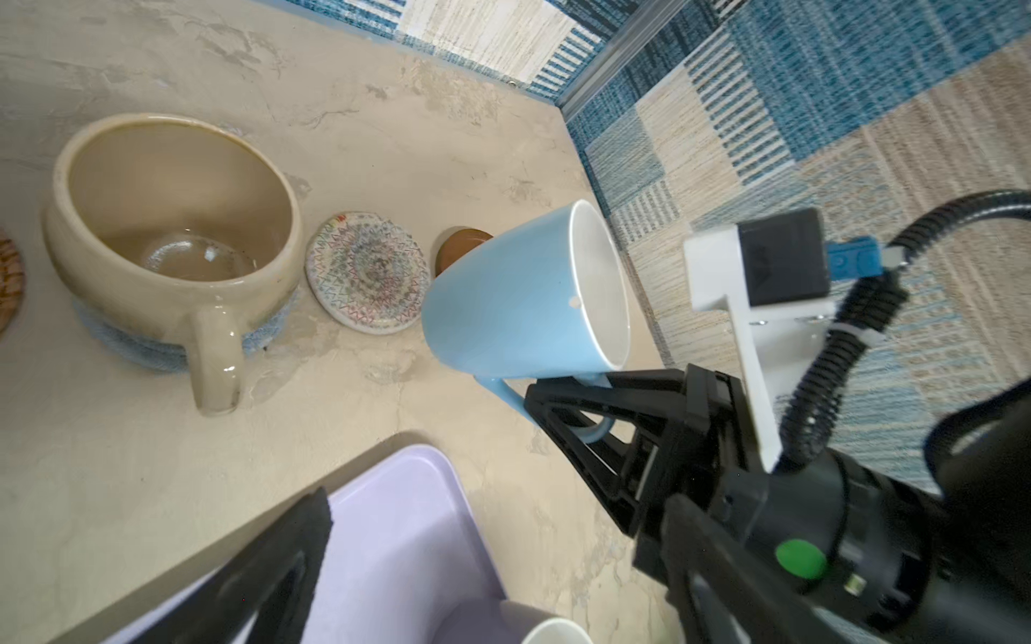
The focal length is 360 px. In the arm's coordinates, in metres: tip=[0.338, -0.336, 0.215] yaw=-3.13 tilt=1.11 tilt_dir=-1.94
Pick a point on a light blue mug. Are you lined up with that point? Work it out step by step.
Light blue mug: pixel (513, 301)
Spot straight below the gripper: (308, 528)
Error right in the image ≈ 0.030 m
Error up in the image ≈ 0.084 m
Image right, in the arm's axes = (cos(yaw), sin(yaw)) = (cos(-3.13), sin(-3.13)) = (-1.000, -0.012)
Image up, in the arm's axes = (-sin(yaw), cos(yaw)) = (0.012, -1.000)
Move = error right · image right + error up · image up = 0.030 · (-1.000, -0.012) + 0.084 · (0.012, -1.000) = (-0.029, -0.084) m
New position = tip + move = (0.338, -0.336) + (-0.029, -0.084) = (0.309, -0.420) m
Distance to move = √((-0.029)² + (-0.084)²) = 0.089 m
Lined up (within 0.02 m)? 0.089 ≥ 0.02, so no
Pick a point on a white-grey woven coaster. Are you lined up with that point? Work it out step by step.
White-grey woven coaster: pixel (365, 272)
Spot straight below the gripper: (308, 528)
Error right in the image ≈ 0.001 m
Error up in the image ≈ 0.175 m
Image right, in the arm's axes = (cos(yaw), sin(yaw)) = (cos(-3.13), sin(-3.13)) = (-1.000, -0.012)
Image up, in the arm's axes = (-sin(yaw), cos(yaw)) = (0.012, -1.000)
Move = error right · image right + error up · image up = 0.001 · (-1.000, -0.012) + 0.175 · (0.012, -1.000) = (0.001, -0.175) m
New position = tip + move = (0.338, -0.336) + (0.001, -0.175) = (0.339, -0.511) m
Distance to move = √(0.001² + (-0.175)²) = 0.175 m
Lined up (within 0.02 m)? 0.175 ≥ 0.02, so no
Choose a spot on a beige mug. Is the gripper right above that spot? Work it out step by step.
Beige mug: pixel (173, 223)
Spot straight below the gripper: (308, 528)
Error right in the image ≈ -0.117 m
Error up in the image ≈ 0.148 m
Image right, in the arm's axes = (cos(yaw), sin(yaw)) = (cos(-3.13), sin(-3.13)) = (-1.000, -0.012)
Image up, in the arm's axes = (-sin(yaw), cos(yaw)) = (0.012, -1.000)
Move = error right · image right + error up · image up = -0.117 · (-1.000, -0.012) + 0.148 · (0.012, -1.000) = (0.119, -0.147) m
New position = tip + move = (0.338, -0.336) + (0.119, -0.147) = (0.457, -0.483) m
Distance to move = √(0.119² + (-0.147)²) = 0.189 m
Lined up (within 0.02 m)? 0.189 ≥ 0.02, so no
